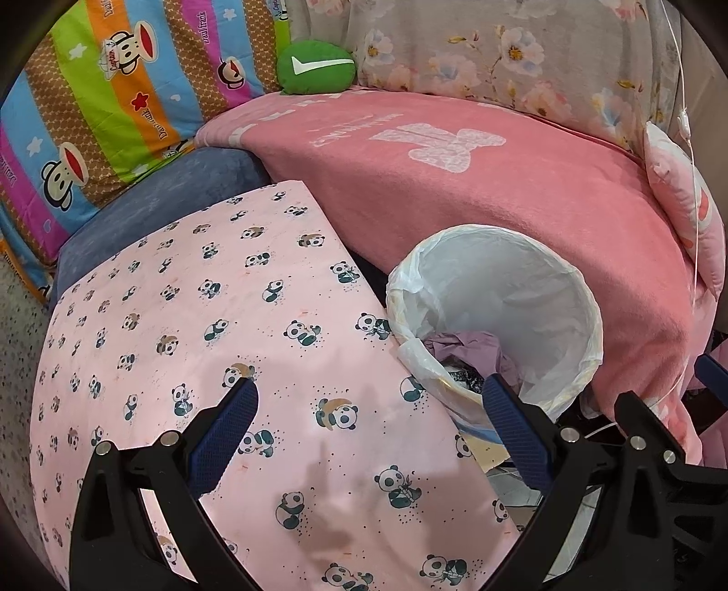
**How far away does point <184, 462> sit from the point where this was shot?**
2.2 inches

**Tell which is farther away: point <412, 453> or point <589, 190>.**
point <589, 190>

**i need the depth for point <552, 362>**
12.4 inches

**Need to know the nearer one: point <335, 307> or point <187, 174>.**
point <335, 307>

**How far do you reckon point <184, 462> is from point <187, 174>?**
33.9 inches

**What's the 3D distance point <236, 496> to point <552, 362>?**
15.4 inches

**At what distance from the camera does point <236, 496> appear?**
6.5 inches

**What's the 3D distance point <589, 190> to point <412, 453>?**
20.5 inches

